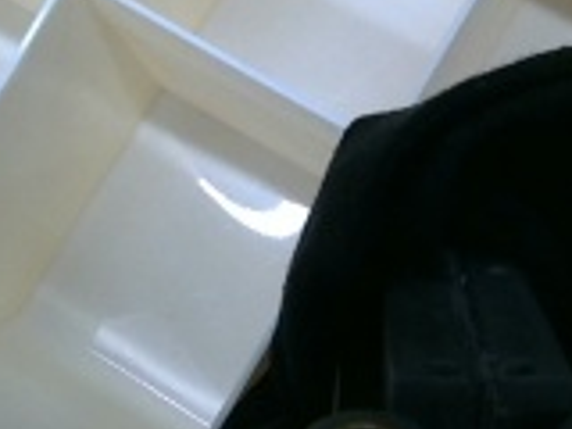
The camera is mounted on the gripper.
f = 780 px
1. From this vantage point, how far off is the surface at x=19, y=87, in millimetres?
It's 128 millimetres away.
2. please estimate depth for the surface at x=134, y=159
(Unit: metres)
That's 0.170 metres.
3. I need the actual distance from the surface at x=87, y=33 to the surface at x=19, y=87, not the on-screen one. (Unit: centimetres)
Looks like 1.6 centimetres.
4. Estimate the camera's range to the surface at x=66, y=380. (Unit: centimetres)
Around 16.0 centimetres.
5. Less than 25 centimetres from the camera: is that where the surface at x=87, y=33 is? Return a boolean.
True
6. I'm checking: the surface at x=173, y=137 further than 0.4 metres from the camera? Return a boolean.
False
